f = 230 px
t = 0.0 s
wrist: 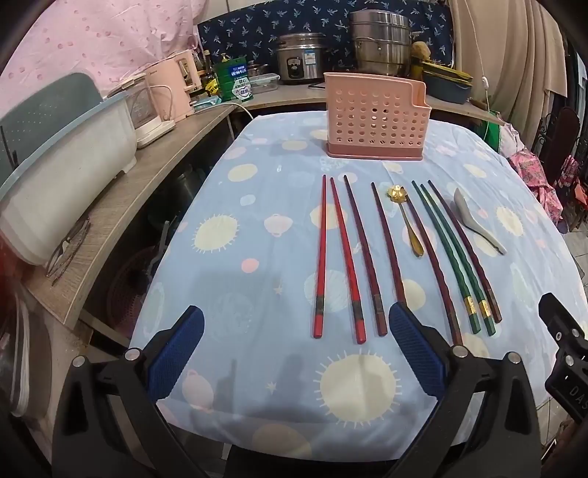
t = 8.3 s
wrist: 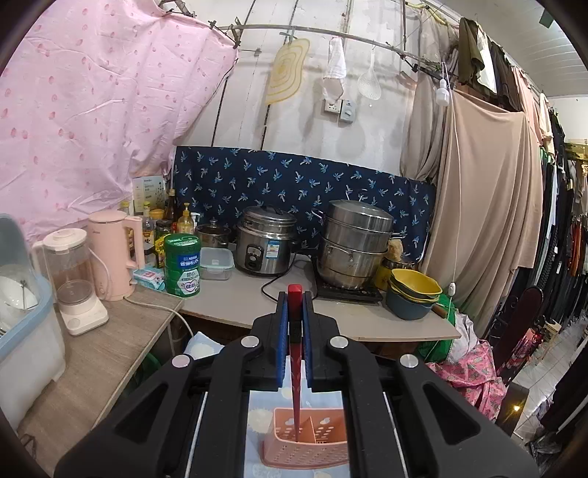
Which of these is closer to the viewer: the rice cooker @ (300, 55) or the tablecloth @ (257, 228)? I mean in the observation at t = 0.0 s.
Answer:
the tablecloth
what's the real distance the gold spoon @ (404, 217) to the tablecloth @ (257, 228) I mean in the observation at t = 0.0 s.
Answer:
0.188 metres
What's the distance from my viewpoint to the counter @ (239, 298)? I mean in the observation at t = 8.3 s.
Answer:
0.747 metres
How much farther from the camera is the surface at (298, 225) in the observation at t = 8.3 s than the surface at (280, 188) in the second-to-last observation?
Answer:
0.839 metres
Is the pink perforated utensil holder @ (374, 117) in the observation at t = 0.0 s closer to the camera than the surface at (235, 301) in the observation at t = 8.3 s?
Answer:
yes
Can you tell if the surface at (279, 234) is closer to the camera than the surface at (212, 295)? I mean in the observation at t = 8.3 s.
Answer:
no
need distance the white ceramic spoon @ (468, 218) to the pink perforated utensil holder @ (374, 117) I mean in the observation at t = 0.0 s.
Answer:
0.213 metres
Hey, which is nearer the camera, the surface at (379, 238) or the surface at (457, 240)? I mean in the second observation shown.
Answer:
the surface at (379, 238)
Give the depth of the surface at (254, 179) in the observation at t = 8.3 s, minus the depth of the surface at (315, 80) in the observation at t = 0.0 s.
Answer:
0.248 metres
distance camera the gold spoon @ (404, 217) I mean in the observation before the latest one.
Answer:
0.265 metres
